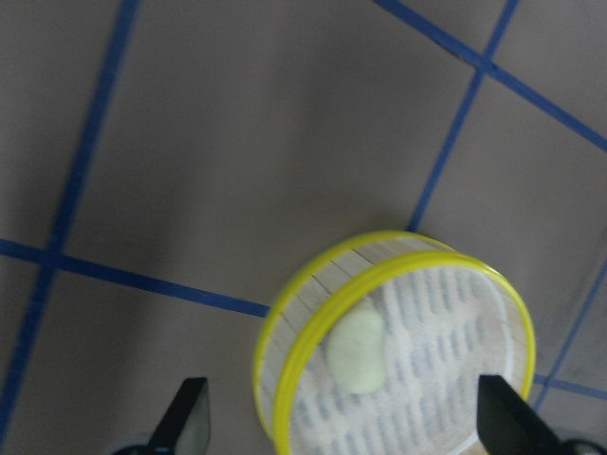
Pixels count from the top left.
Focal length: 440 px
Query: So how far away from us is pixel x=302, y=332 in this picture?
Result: 10.9 inches
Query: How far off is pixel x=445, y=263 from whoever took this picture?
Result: 11.4 inches
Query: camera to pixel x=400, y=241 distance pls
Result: 12.8 inches
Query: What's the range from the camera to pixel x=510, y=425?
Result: 4.8 inches
